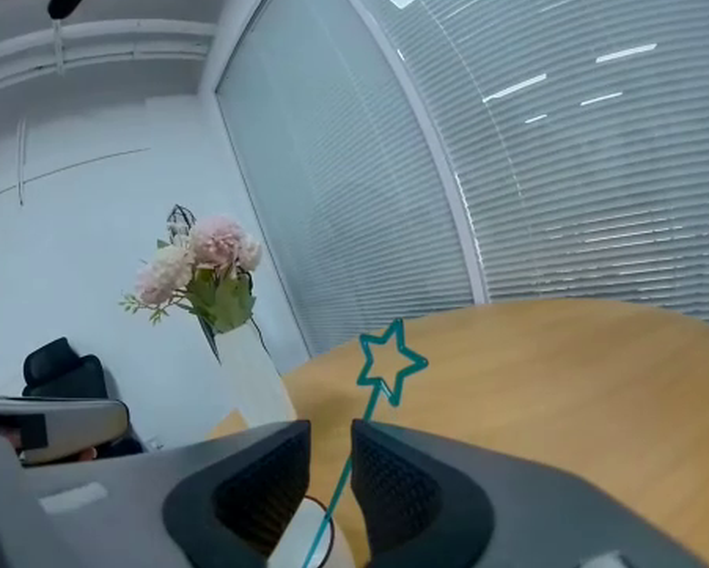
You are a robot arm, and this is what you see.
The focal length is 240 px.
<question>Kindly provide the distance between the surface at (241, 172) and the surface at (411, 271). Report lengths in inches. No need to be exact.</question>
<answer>49 in</answer>
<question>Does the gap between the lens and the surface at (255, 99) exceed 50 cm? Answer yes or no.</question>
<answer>yes</answer>
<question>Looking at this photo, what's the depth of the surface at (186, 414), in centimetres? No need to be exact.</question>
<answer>112 cm</answer>
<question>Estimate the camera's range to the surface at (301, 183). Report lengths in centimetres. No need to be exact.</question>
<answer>106 cm</answer>
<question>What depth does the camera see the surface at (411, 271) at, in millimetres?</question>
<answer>854 mm</answer>
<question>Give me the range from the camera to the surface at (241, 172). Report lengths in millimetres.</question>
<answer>1359 mm</answer>
